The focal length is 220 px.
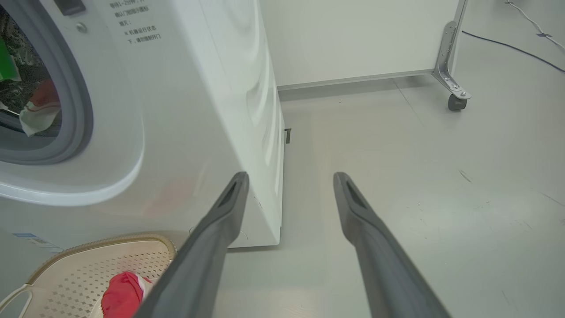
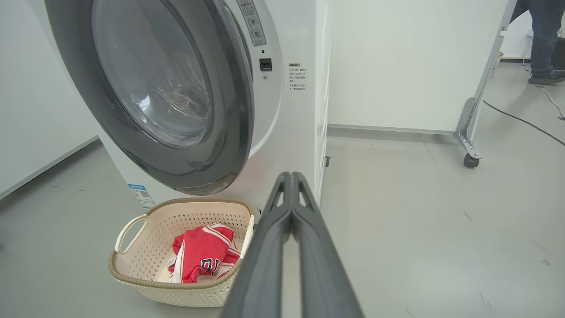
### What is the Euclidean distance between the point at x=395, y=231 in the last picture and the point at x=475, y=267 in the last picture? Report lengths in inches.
7.8 inches

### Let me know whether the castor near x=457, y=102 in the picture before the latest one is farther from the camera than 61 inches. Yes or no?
no

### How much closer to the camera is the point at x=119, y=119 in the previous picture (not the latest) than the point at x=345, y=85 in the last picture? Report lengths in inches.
26.5 inches

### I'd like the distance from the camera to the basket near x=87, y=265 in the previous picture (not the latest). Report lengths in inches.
15.8 inches

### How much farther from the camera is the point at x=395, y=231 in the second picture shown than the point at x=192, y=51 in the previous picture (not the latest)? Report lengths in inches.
17.5 inches

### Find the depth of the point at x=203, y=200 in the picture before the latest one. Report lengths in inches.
13.1 inches

